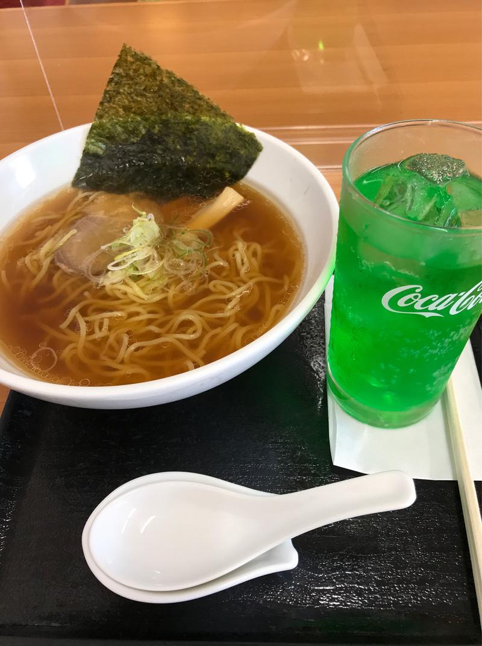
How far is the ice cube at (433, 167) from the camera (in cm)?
24.4
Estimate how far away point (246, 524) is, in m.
0.227
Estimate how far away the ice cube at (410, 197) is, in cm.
22.9
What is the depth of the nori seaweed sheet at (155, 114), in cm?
37.9
